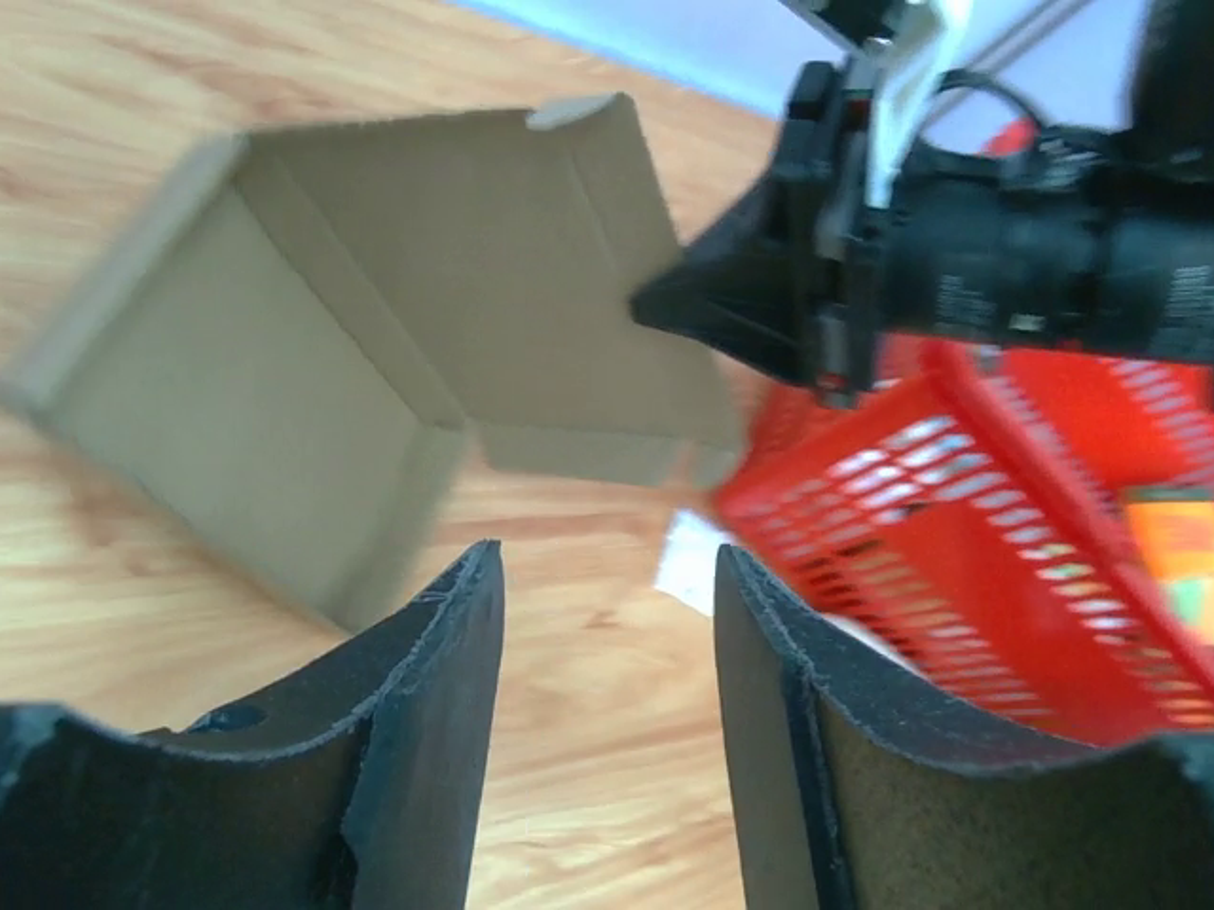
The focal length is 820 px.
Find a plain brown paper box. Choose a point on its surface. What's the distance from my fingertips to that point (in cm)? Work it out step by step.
Where the fingertips would meet: pixel (608, 558), depth ≈ 14.9 cm
Plain brown paper box: pixel (351, 298), depth ≈ 37.8 cm
Forward = object depth − fingertip depth = 37.8 − 14.9 = 22.9 cm
Right of the fingertips ≈ -12.1 cm
Down from the fingertips ≈ -9.3 cm
Distance = √(forward² + right² + down²) = √(22.9² + (-12.1)² + (-9.3)²) = 27.5 cm
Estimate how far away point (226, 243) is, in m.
0.326
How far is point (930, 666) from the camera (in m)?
0.594
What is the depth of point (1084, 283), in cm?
22.4
